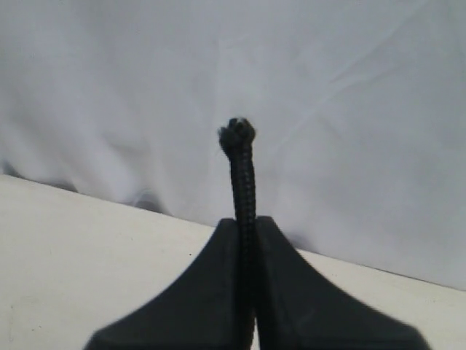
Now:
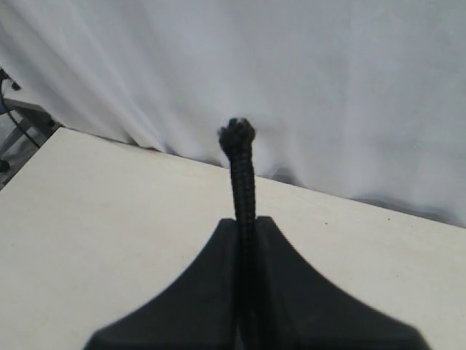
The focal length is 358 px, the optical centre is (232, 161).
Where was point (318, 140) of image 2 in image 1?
[184, 165]
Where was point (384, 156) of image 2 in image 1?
hidden
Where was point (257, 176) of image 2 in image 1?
[118, 202]
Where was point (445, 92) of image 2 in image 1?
[300, 124]
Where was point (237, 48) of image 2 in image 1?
[90, 55]
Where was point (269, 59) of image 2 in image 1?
[129, 72]
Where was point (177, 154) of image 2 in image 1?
[19, 175]
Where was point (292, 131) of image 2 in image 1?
[156, 154]
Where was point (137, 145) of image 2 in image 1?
out of view
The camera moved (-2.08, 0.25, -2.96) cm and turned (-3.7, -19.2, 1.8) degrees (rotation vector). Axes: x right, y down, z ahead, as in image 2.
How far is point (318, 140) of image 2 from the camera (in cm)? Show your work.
Same point in image 1: (184, 165)
Lens distortion: small
With the camera's turn undone = (184, 165) rotated by (3.7, 19.2, -1.8) degrees = (305, 141)
Parallax in x = 305 - 318 = -13 px
Pixels from centre = 305 - 232 = 73 px
Depth = (focal length * move right - pixels from centre * move ahead) / parallax = (358 * (-2.08) - 73 * (-2.96)) / (-13) = (-744.64 - (-216.08)) / (-13) = -528.56 / (-13) = 40.7 cm
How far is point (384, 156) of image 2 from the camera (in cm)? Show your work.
Same point in image 1: hidden, so can't triangulate
Depth: about 38.0 cm
